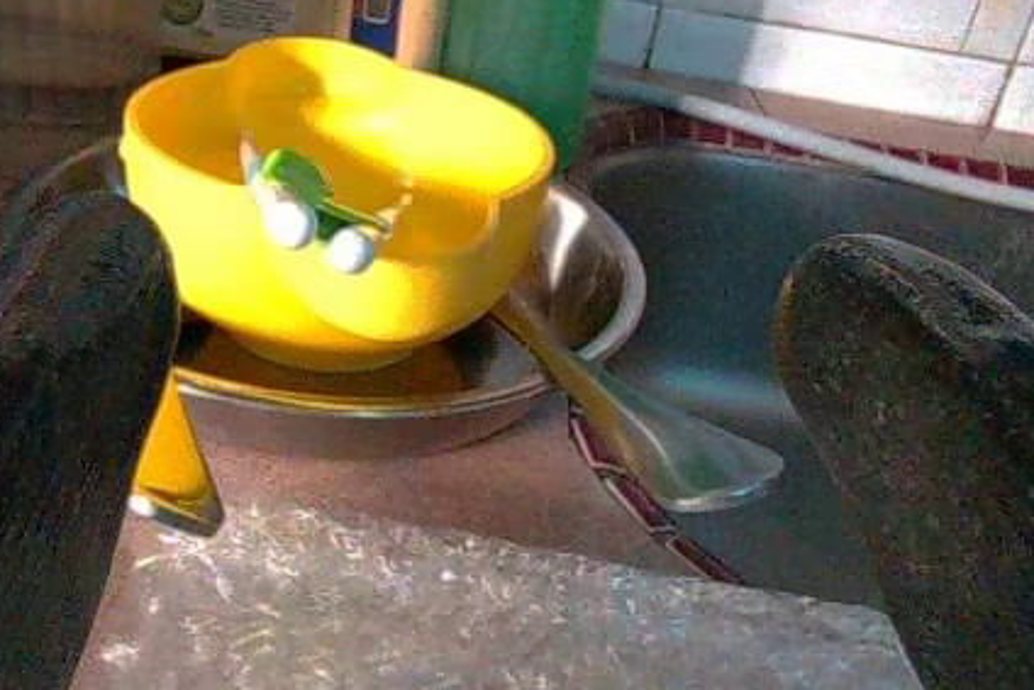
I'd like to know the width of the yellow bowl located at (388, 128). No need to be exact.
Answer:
10 cm
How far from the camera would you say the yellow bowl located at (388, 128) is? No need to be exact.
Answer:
31 cm
